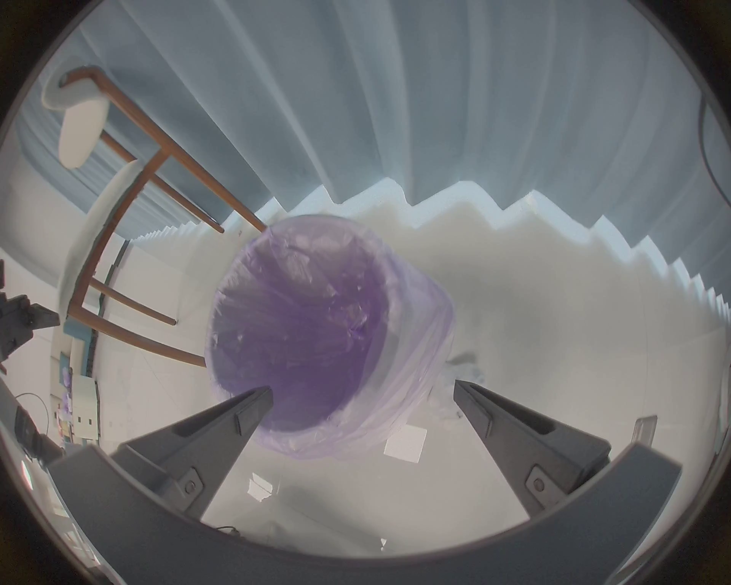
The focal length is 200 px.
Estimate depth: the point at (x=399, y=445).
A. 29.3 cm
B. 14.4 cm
A. 29.3 cm
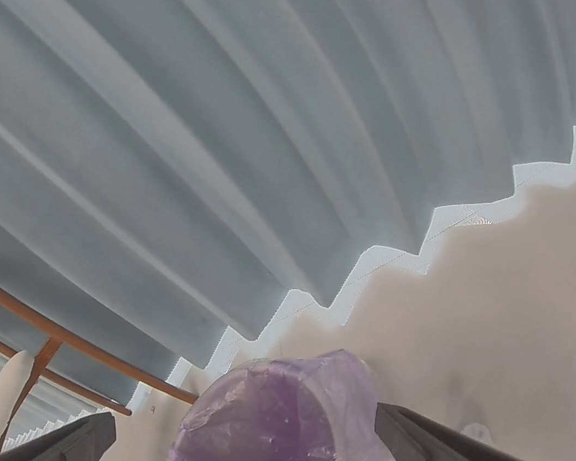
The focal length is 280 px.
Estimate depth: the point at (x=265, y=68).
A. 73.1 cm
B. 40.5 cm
B. 40.5 cm
